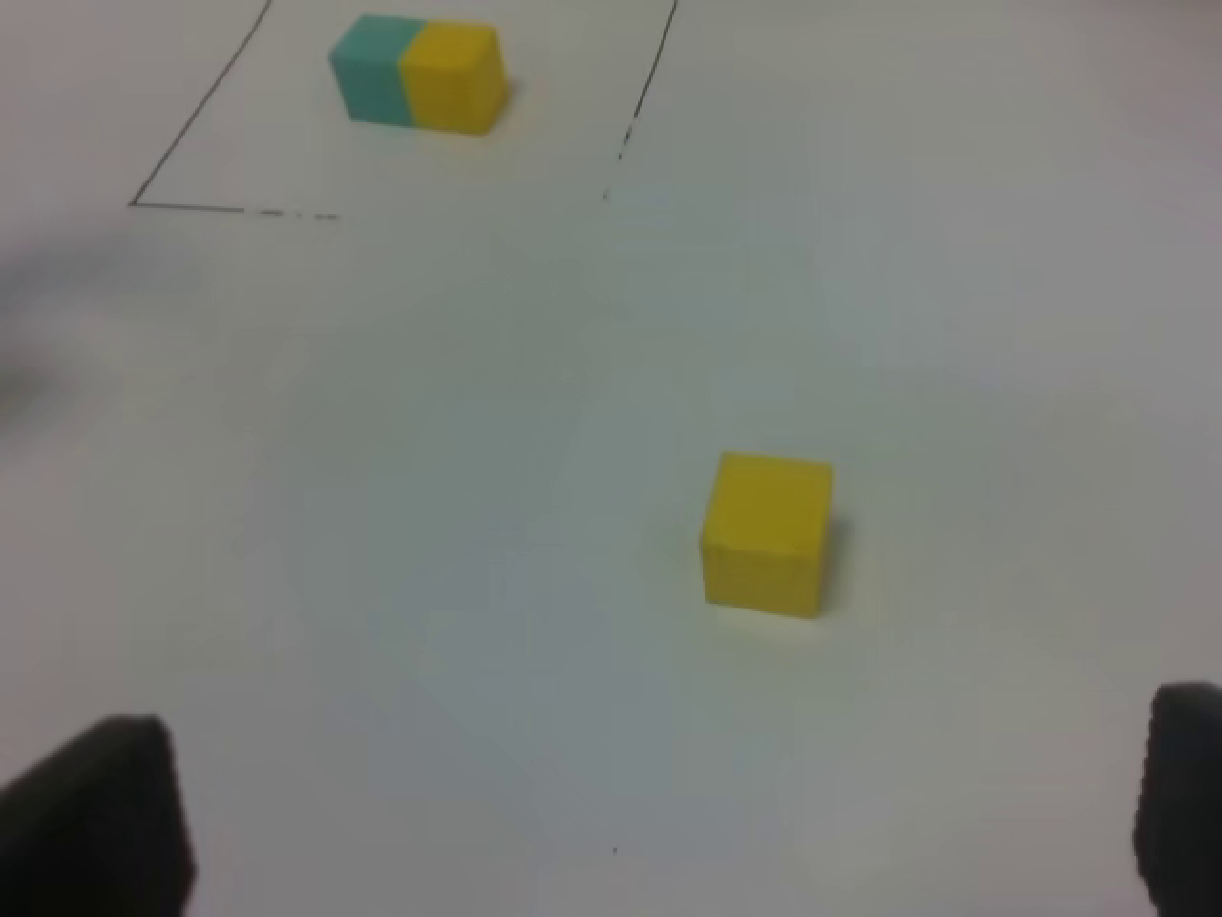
[request] Quick check: width of the yellow block at 770,507?
A) 40 millimeters B) 86 millimeters C) 18 millimeters
[reply] A
[request] Which is closest to the camera between the yellow block at 770,507 and the teal block at 371,46?
A) the teal block B) the yellow block
[reply] B
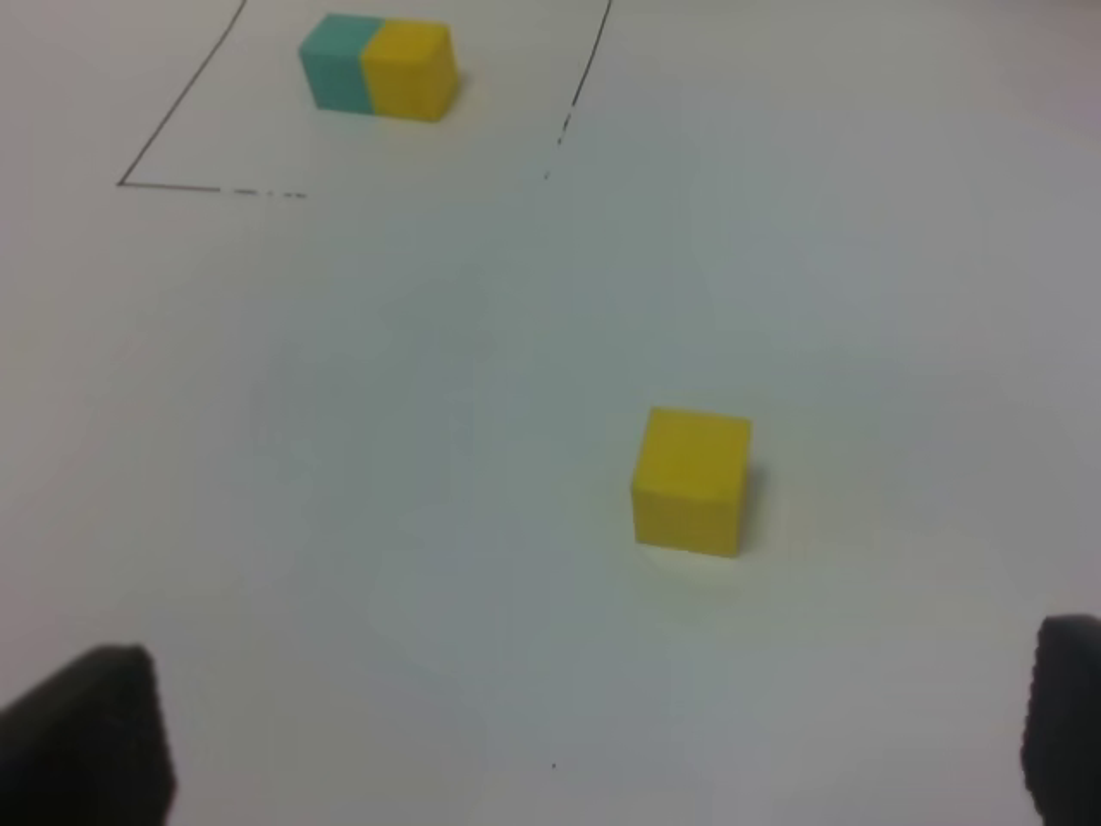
[request] Which is closest to the camera between the yellow block at 694,456 and the teal block at 334,43?
A) the teal block B) the yellow block
[reply] B
